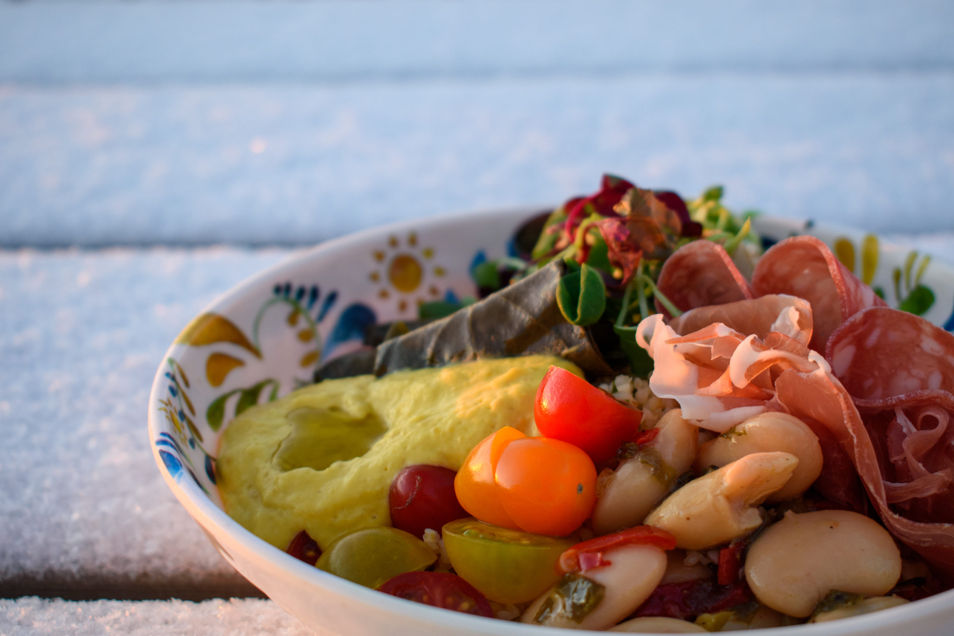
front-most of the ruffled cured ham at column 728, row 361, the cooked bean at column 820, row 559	cooked bean
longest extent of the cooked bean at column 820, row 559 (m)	0.030
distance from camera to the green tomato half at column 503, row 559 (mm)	217
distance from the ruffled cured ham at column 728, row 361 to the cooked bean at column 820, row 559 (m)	0.051
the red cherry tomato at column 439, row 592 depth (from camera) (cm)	21.6
